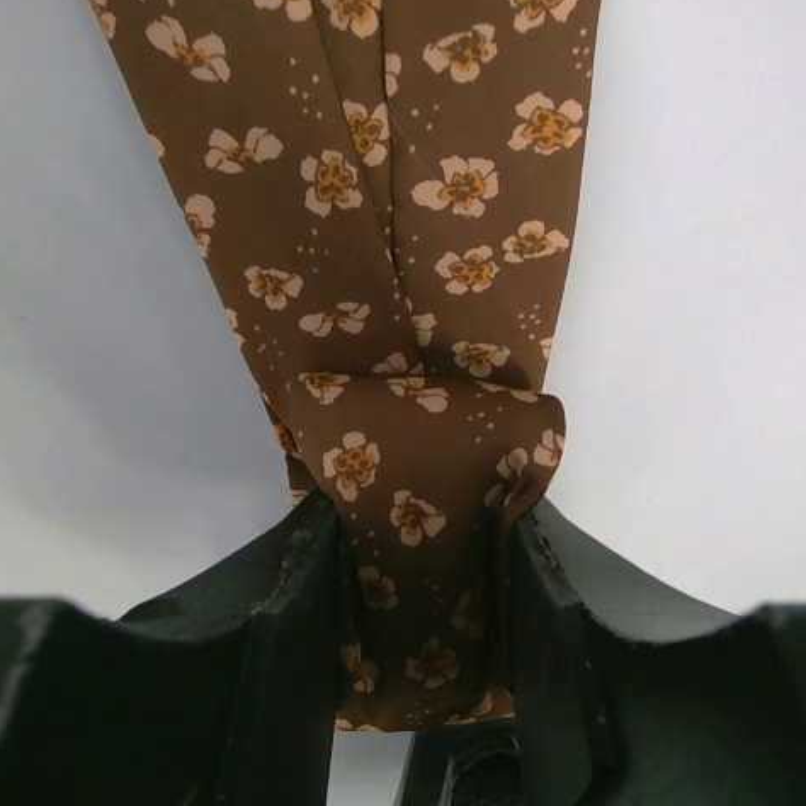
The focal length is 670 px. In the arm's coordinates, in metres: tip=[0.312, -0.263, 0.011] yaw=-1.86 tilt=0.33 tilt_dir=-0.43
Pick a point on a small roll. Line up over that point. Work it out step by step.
Small roll: pixel (420, 483)
Going straight down, the gripper lands at: (426, 482)
Offset right in the picture ≈ -0.002 m
Offset up in the picture ≈ 0.021 m
Picture right, in the arm's axes = (cos(yaw), sin(yaw)) = (cos(-1.86), sin(-1.86)) = (-0.285, -0.958)
Picture up, in the arm's axes = (-sin(yaw), cos(yaw)) = (0.958, -0.285)
Move = offset right · picture right + offset up · picture up = -0.002 · (-0.285, -0.958) + 0.021 · (0.958, -0.285) = (0.021, -0.004) m
New position = tip + move = (0.312, -0.263) + (0.021, -0.004) = (0.333, -0.267) m
Distance to move = √(0.021² + (-0.004)²) = 0.021 m
Lined up to begin with (within 0.02 m)? 0.021 ≥ 0.02, so no
